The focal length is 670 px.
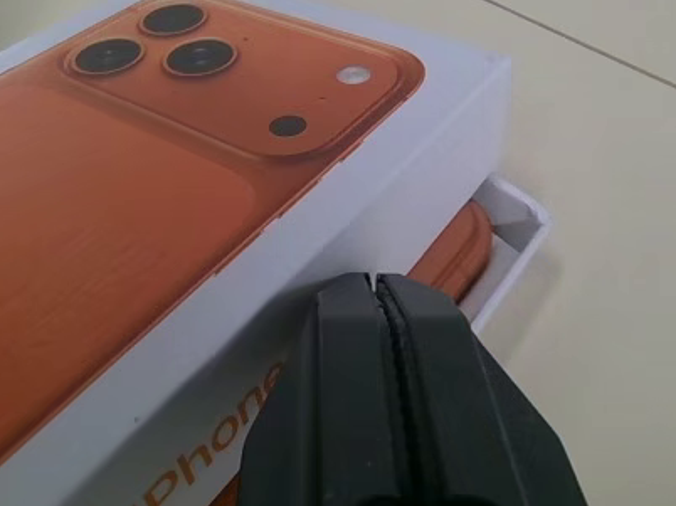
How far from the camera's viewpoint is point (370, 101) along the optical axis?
0.387 ft

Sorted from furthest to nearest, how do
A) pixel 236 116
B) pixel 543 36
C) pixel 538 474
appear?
pixel 543 36 → pixel 236 116 → pixel 538 474

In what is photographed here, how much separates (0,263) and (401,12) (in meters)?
0.166

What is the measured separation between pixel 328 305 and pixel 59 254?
41 mm

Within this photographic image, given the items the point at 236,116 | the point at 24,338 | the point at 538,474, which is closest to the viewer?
the point at 538,474

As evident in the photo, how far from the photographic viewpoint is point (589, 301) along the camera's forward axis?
15.2 cm

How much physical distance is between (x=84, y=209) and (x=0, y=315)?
2.2cm

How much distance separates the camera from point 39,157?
112 millimetres

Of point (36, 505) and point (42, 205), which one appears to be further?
point (42, 205)

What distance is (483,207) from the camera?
0.154 metres

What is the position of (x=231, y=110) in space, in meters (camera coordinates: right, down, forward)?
(-0.019, -0.026, 0.119)

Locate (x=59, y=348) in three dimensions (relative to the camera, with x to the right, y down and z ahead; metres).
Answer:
(-0.035, 0.012, 0.082)

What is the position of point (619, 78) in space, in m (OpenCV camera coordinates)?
(0.090, -0.056, 0.214)

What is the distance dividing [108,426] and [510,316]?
3.74 inches

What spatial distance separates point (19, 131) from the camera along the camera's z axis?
11.8 cm

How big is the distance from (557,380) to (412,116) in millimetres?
65

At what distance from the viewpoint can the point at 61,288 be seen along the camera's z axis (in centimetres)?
8.9

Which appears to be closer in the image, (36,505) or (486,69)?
(36,505)

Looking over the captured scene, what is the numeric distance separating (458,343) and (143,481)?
0.041 metres

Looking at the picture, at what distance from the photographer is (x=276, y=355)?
0.094m

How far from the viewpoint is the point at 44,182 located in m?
0.107

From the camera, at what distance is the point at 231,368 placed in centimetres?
8.5

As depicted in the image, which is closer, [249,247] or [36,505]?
[36,505]
